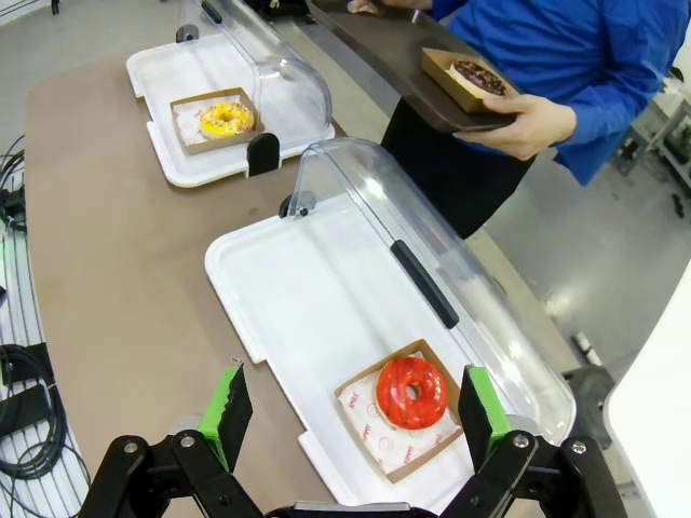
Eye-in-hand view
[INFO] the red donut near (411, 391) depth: 462 millimeters
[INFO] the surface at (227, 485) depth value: 75 millimeters
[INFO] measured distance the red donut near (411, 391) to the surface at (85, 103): 806 millimeters
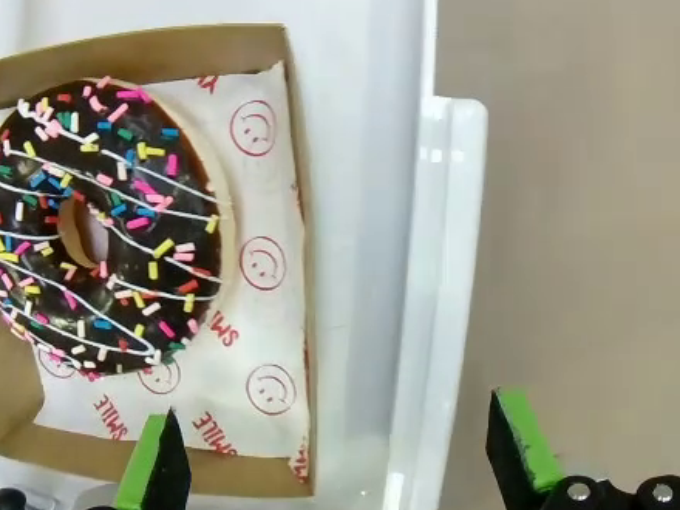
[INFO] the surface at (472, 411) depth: 196 millimeters
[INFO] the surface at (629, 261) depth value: 180 millimeters
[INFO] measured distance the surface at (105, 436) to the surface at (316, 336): 98 millimeters
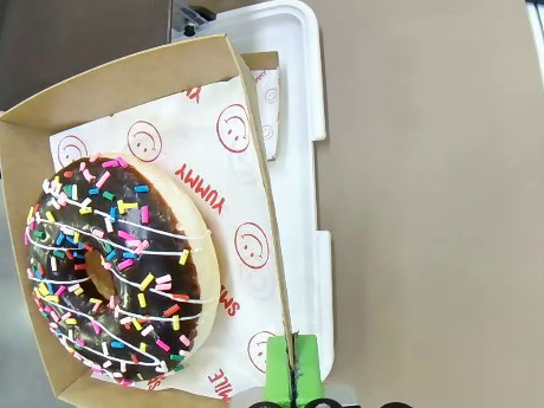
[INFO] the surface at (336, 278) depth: 468 millimeters
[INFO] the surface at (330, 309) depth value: 444 millimeters
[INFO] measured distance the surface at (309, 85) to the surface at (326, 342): 281 millimeters
